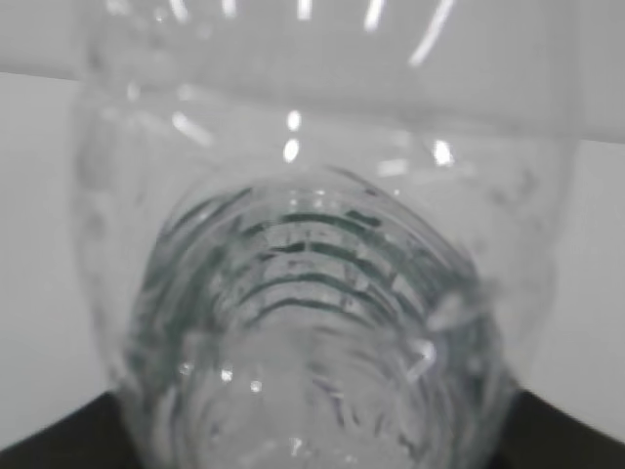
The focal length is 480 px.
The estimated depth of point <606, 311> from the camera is 10.6 in.
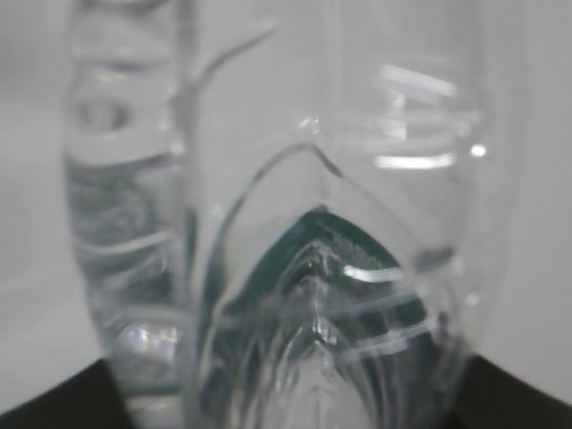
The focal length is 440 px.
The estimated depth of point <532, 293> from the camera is 12.4 in.
